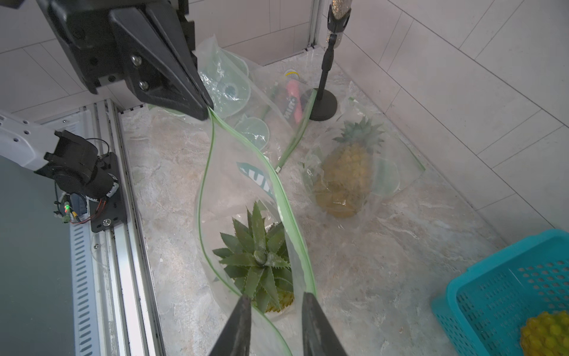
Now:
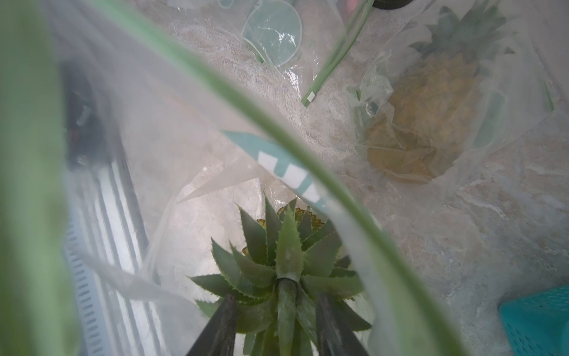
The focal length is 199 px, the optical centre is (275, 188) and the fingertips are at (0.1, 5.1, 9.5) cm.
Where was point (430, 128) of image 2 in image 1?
[343, 180]
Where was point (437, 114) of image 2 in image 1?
[346, 172]
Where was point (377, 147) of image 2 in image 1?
[318, 193]
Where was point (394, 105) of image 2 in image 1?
[324, 169]
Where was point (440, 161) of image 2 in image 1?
[353, 198]
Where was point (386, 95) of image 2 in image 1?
[317, 164]
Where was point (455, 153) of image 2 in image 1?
[362, 193]
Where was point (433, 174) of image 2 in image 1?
[354, 208]
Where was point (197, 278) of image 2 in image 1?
[216, 250]
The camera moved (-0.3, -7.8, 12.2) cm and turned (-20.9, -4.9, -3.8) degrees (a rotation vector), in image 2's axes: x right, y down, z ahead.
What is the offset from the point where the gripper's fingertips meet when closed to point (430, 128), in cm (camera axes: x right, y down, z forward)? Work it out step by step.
Match in image 1: (343, 180)
Lens distortion: small
With the camera's turn undone = (343, 180) rotated by (20.9, 4.9, 3.8) degrees = (373, 107)
Parallax in x = 373 - 430 = -57 px
Pixels from centre = 373 - 275 = 98 px
Depth = (focal length * move right - pixels from centre * move ahead) / parallax = (199 * (-0.3) - 98 * 12.2) / (-57) = (-59.7 - 1195.6) / (-57) = -1255.3 / (-57) = 22.0 cm
Right of the camera ≈ 17.1 cm
Down from the camera ≈ -6.2 cm
Offset = (right, down, depth) - fingertips = (17.1, -6.2, 22.0) - (0.1, 5.1, 9.5) = (17.0, -11.3, 12.5) cm
Between the fingers? no
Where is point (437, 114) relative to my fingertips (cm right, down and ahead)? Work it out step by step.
Match in image 1: (346, 172)
Lens distortion: small
With the camera's turn undone = (346, 172) rotated by (20.9, 4.9, 3.8) degrees = (378, 97)
Parallax in x = 378 - 437 = -59 px
Pixels from centre = 378 - 275 = 103 px
Depth = (focal length * move right - pixels from centre * move ahead) / parallax = (199 * (-0.3) - 103 * 12.2) / (-59) = (-59.7 - 1256.6) / (-59) = -1316.3 / (-59) = 22.3 cm
Right of the camera ≈ 18.2 cm
Down from the camera ≈ -7.8 cm
Offset = (right, down, depth) - fingertips = (18.2, -7.8, 22.3) - (0.1, 5.1, 9.5) = (18.1, -12.9, 12.8) cm
Between the fingers? no
